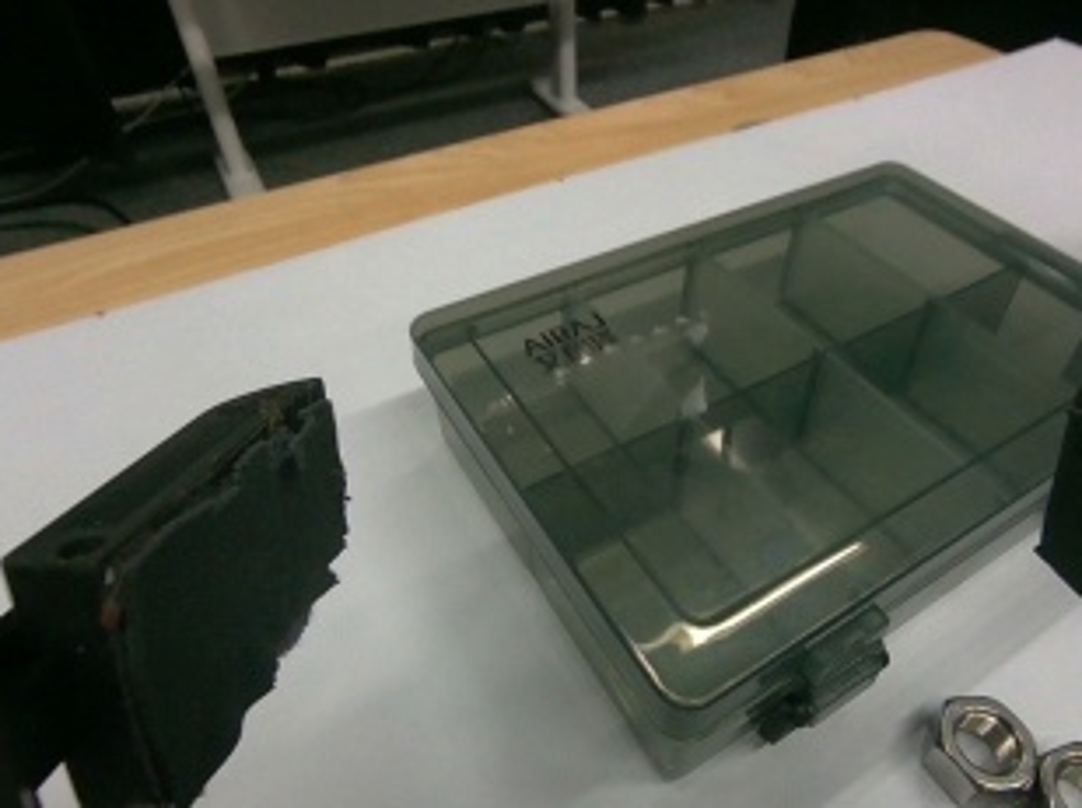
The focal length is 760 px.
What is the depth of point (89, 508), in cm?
6.3
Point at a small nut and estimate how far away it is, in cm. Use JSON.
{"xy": [978, 746], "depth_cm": 17.6}
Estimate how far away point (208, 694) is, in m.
0.07
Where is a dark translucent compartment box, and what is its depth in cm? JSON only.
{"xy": [751, 404], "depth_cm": 20.6}
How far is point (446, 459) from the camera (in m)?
0.24
